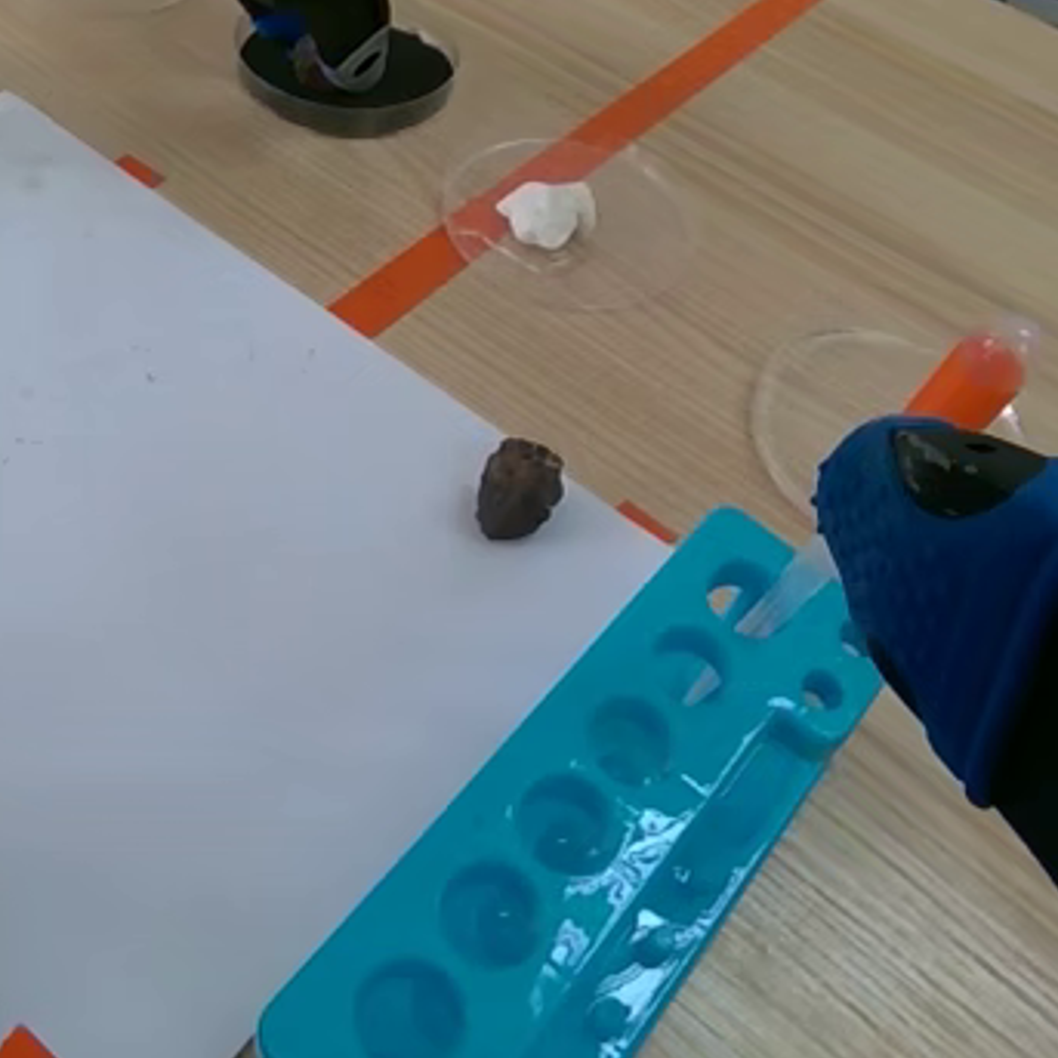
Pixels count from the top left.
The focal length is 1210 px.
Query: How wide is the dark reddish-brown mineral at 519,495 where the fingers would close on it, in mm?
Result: 24 millimetres
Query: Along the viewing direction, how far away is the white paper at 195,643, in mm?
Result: 315 millimetres
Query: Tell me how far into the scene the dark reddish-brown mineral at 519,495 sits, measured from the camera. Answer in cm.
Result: 33.6 centimetres
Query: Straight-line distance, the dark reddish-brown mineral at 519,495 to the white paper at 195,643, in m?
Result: 0.096 metres
